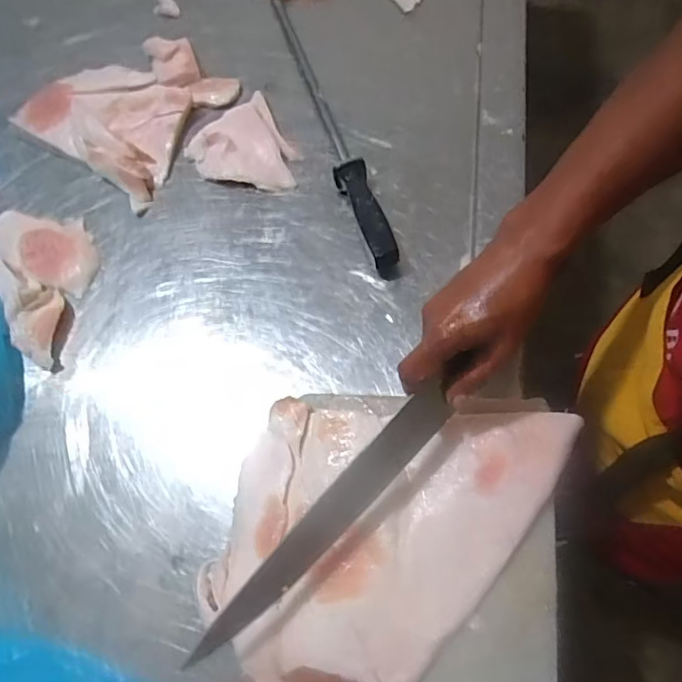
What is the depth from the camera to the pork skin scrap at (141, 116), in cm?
60.6
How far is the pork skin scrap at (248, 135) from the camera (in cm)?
58.7
